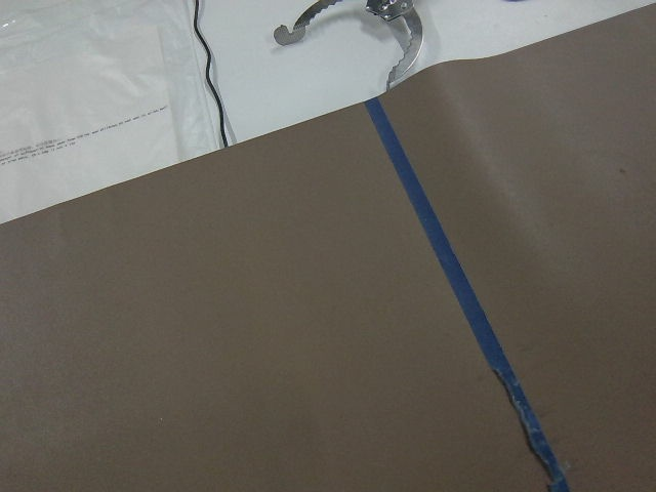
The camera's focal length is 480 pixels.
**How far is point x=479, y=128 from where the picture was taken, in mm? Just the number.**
319

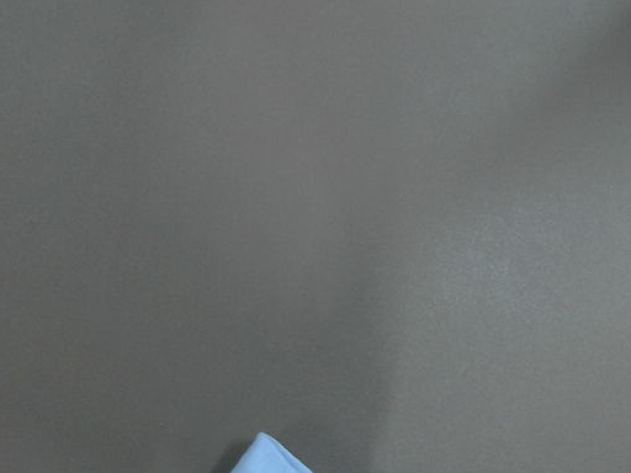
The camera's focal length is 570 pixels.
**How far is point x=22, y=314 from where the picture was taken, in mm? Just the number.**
175

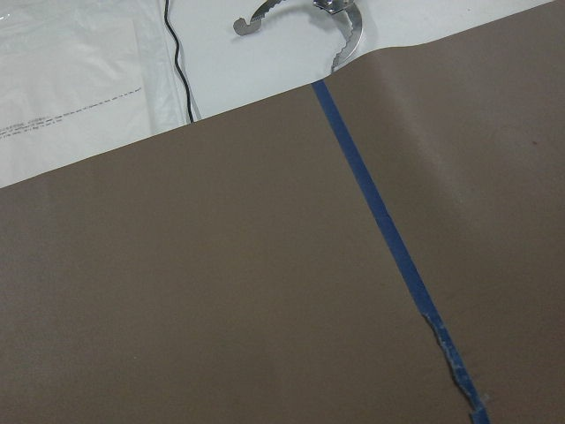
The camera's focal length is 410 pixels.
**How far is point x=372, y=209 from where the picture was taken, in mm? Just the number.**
287

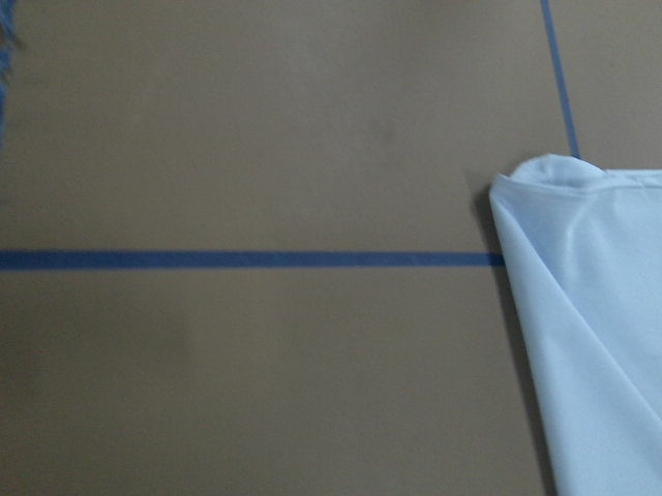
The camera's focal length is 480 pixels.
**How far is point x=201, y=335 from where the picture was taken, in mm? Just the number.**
249

